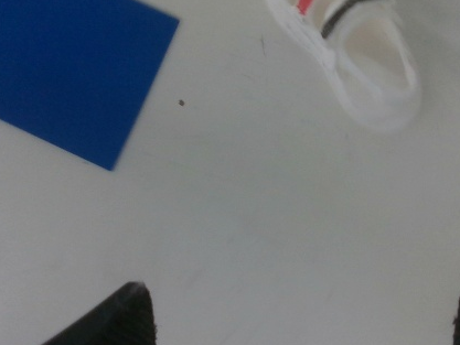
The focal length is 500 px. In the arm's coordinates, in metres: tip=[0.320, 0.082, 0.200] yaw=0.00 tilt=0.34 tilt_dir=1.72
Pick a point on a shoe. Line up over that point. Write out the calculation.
Shoe: pixel (351, 42)
Spot straight below the gripper: (306, 229)
Error right in the image ≈ 0.026 m
Error up in the image ≈ 0.115 m
Image right, in the arm's axes = (cos(yaw), sin(yaw)) = (cos(0.00), sin(0.00)) = (1.000, 0.000)
Image up, in the arm's axes = (-sin(yaw), cos(yaw)) = (0.000, 1.000)
Move = error right × image right + error up × image up = 0.026 × (1.000, 0.000) + 0.115 × (0.000, 1.000) = (0.026, 0.115) m
Target = tip + move = (0.320, 0.082) + (0.026, 0.115) = (0.346, 0.197) m
Distance to move = √(0.026² + 0.115²) = 0.118 m
Lined up to begin with (within 0.02 m)? 0.118 ≥ 0.02, so no
